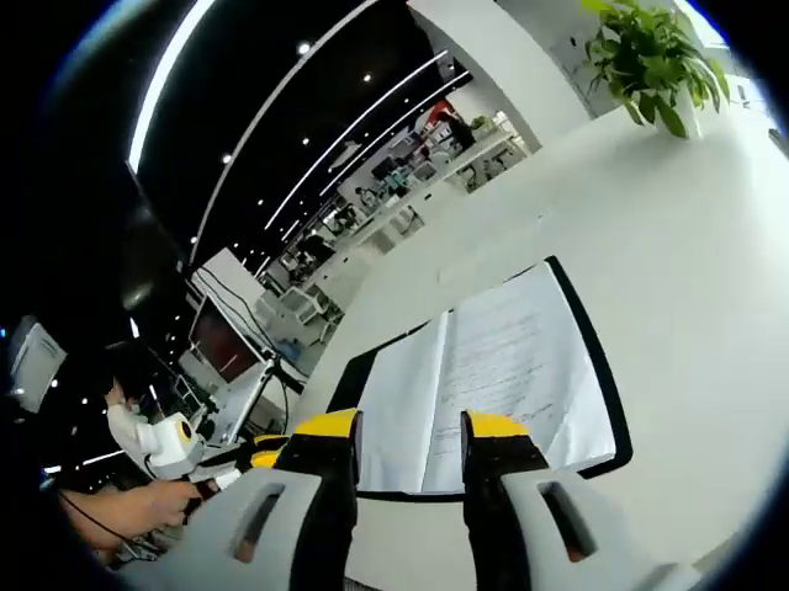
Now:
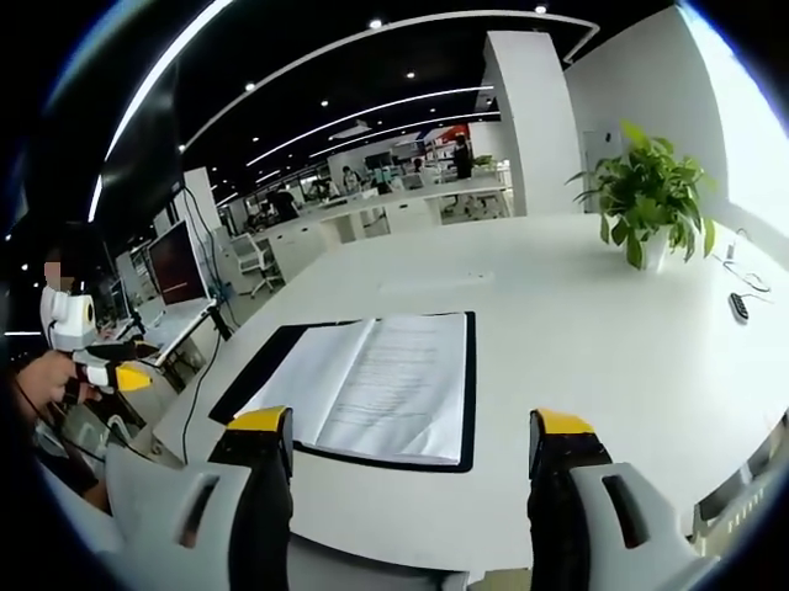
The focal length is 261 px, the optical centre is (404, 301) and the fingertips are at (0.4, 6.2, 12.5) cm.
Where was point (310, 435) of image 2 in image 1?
[412, 480]
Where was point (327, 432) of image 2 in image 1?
[433, 472]
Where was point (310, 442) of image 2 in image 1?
[414, 490]
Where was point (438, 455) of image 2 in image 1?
[588, 457]
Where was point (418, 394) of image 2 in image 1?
[534, 382]
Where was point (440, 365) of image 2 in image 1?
[546, 332]
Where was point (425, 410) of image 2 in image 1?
[551, 400]
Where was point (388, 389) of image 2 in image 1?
[495, 389]
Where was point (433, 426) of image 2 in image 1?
[569, 418]
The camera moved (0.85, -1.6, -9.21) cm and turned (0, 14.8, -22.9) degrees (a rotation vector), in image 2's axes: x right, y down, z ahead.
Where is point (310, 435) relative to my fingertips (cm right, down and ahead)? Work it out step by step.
In image 1: (412, 480)
Lens distortion: too large to triangulate
Depth ≈ 30.7 cm
Right of the camera ≈ -13.0 cm
Down from the camera ≈ 18.4 cm
Offset = (right, down, depth) - fingertips = (-13.0, 18.4, 30.7) - (0.4, 6.2, 12.5) = (-13.4, 12.2, 18.2) cm
If I closed now, would that point be between the fingertips? no
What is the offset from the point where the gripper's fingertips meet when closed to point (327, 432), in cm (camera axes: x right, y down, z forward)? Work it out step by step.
In image 1: (433, 472)
Lens distortion: too large to triangulate
Depth ≈ 30.7 cm
Right of the camera ≈ -10.4 cm
Down from the camera ≈ 17.7 cm
Offset = (right, down, depth) - fingertips = (-10.4, 17.7, 30.7) - (0.4, 6.2, 12.5) = (-10.8, 11.5, 18.2) cm
If I closed now, would that point be between the fingertips? no
